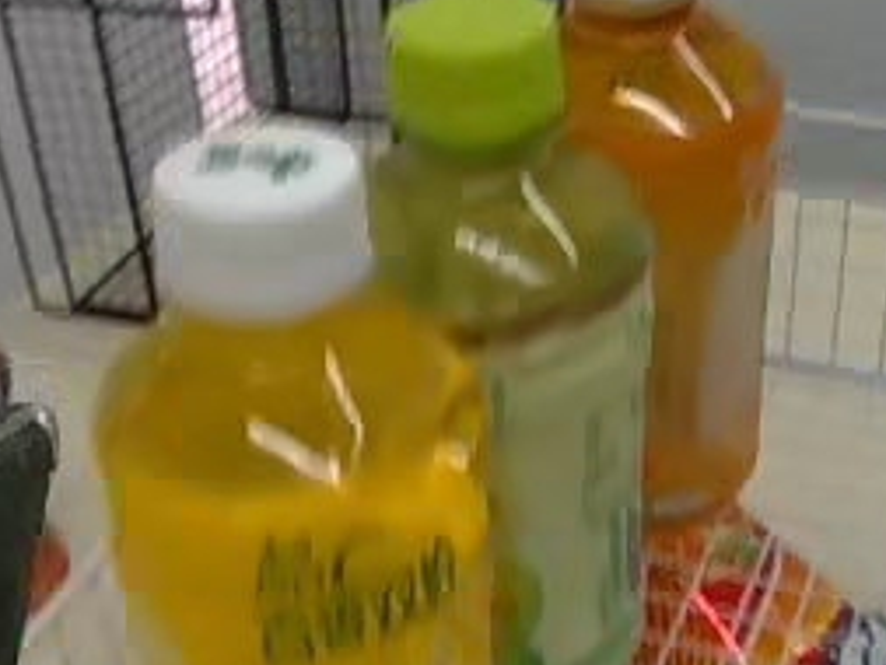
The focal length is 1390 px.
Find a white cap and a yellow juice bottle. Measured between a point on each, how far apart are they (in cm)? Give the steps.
White cap: at (260, 204), depth ≈ 18.8 cm
Yellow juice bottle: at (292, 425), depth ≈ 19.4 cm
Offset across the image ≈ 3.1 cm
Depth offset = 19.4 - 18.8 = 0.6 cm
Distance = sqrt(offset across the image^2 + depth offset^2) = sqrt(3.1^2 + 0.6^2) = 3.2 cm
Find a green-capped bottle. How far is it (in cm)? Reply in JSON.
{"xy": [513, 232], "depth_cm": 23.6}
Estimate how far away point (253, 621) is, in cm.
19.7
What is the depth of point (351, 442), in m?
0.193
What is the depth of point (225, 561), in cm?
19.4
